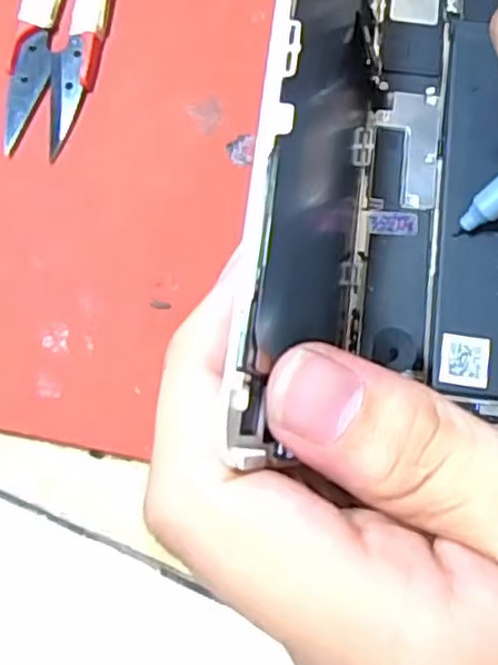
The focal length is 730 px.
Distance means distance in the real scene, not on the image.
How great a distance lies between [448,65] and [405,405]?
117 millimetres

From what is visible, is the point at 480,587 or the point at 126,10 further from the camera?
the point at 126,10

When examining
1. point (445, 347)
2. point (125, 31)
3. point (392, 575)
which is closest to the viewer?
point (392, 575)

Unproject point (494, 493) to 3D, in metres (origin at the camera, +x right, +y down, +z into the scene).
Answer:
(0.042, 0.027, 0.127)

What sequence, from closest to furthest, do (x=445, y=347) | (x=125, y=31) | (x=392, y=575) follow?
(x=392, y=575) → (x=445, y=347) → (x=125, y=31)

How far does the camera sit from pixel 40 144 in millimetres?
206

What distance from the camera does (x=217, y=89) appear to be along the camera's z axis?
207 mm

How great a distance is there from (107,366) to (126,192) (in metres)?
0.05

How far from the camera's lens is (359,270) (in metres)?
0.19

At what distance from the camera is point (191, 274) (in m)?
0.20

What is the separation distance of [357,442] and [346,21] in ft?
0.46

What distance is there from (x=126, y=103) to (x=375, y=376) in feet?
0.39

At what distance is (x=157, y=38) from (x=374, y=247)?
91 mm

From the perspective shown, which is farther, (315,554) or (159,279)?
(159,279)

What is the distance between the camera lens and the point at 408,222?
194 millimetres

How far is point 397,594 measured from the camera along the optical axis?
0.388ft

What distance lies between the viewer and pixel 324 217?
0.659 ft

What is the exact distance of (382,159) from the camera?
7.78 inches

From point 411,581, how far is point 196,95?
0.474 feet

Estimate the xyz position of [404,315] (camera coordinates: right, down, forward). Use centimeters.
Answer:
(4.1, -0.5, 19.2)

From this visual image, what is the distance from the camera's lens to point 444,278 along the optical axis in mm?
193

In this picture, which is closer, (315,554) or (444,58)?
(315,554)

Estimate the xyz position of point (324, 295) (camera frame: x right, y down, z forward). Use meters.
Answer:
(0.020, -0.010, 0.196)
